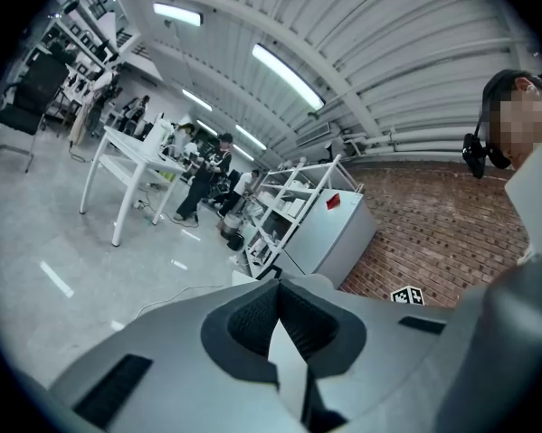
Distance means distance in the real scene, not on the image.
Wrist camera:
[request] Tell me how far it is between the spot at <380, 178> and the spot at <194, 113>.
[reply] 673.2 centimeters
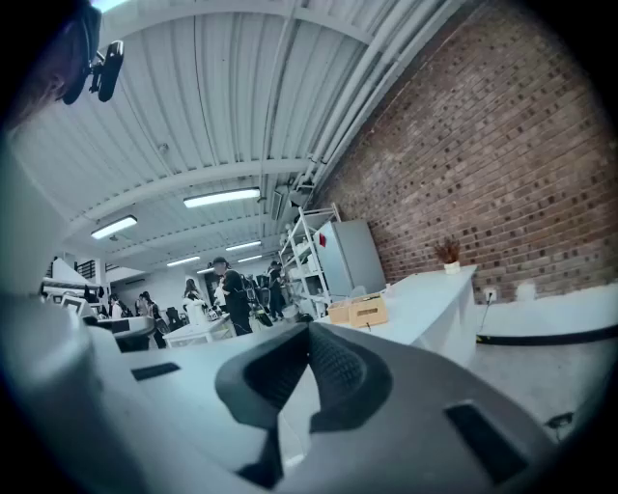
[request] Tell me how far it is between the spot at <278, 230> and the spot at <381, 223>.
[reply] 406.2 centimeters
